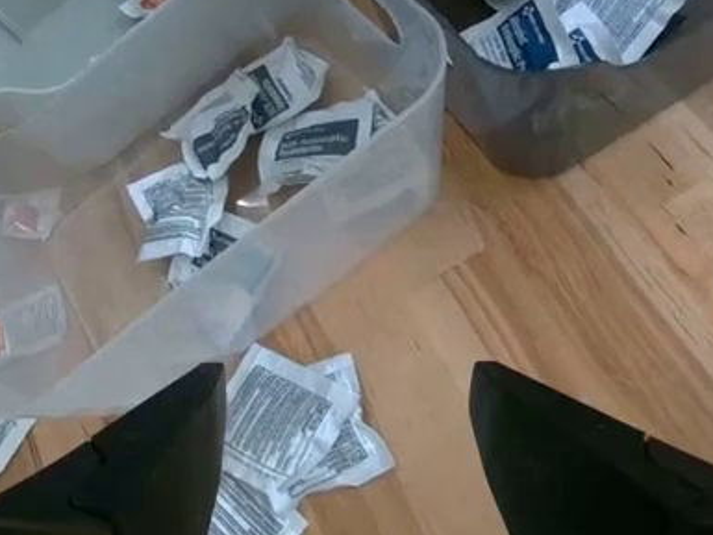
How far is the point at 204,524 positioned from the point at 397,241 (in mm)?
179

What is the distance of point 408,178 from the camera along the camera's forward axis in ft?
0.727

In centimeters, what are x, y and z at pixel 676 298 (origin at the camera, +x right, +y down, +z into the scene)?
(11.3, 1.1, 22.3)

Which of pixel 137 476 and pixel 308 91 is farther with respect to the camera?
pixel 308 91

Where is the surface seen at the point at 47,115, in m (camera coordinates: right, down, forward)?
(-0.137, -0.067, 0.256)

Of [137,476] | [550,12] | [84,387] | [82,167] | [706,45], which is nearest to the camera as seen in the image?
[137,476]

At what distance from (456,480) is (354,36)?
7.26 inches

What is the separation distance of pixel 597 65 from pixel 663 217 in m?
0.082

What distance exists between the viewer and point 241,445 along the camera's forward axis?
23.3 cm

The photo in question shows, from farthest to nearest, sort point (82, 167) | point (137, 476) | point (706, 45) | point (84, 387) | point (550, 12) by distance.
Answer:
point (82, 167)
point (550, 12)
point (706, 45)
point (84, 387)
point (137, 476)

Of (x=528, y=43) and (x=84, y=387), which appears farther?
(x=528, y=43)

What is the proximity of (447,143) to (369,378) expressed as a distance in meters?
0.107

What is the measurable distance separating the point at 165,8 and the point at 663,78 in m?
0.195

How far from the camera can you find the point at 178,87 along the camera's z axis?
0.962 ft

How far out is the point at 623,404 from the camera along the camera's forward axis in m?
0.215

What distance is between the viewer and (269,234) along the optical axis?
0.609 feet

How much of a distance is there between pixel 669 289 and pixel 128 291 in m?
0.225

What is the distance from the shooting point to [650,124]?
0.248 metres

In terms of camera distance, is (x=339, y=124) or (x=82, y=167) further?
(x=82, y=167)

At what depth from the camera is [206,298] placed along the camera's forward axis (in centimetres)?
19.3

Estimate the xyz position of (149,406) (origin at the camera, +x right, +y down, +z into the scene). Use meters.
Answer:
(-0.029, 0.020, 0.082)

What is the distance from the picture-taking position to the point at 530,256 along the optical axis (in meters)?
0.241

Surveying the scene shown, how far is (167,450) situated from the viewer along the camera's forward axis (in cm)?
7.0
